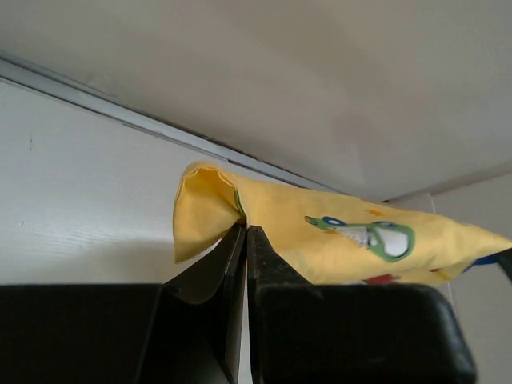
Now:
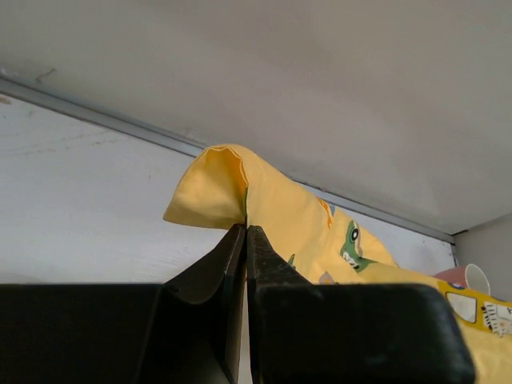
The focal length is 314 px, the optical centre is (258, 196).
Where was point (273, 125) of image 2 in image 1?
[210, 82]
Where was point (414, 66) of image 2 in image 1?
[394, 31]
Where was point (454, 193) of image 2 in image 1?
[388, 169]
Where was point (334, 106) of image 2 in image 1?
[290, 67]
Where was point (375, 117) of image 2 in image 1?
[335, 86]
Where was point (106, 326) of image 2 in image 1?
on the gripper
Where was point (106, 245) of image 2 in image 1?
out of view
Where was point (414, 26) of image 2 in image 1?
out of view
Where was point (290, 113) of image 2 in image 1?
[234, 69]
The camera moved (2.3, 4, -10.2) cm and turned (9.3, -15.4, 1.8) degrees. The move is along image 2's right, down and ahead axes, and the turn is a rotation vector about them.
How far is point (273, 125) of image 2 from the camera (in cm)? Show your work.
Match in image 1: (210, 82)
Lens distortion: small
Without the rotation = (210, 82) rotated by (-9.3, 15.4, -1.8) degrees = (293, 138)
Disparity in x = 293 - 273 = 20 px
Pixels from centre = 293 - 258 = 35 px
Depth = (focal length * move right - pixels from centre * move ahead) / disparity = (314 * 2.3 - 35 * (-10.2)) / 20 = (722.2 - (-357)) / 20 = 1079.2 / 20 = 54.0 cm
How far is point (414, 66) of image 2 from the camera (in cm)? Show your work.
Match in image 1: (394, 31)
Lens distortion: small
Without the rotation = (394, 31) rotated by (-9.3, 15.4, -1.8) degrees = (489, 65)
Disparity in x = 489 - 414 = 75 px
Pixels from centre = 489 - 258 = 231 px
Depth = (focal length * move right - pixels from centre * move ahead) / disparity = (314 * 2.3 - 231 * (-10.2)) / 75 = (722.2 - (-2356.2)) / 75 = 3078.4 / 75 = 41.0 cm
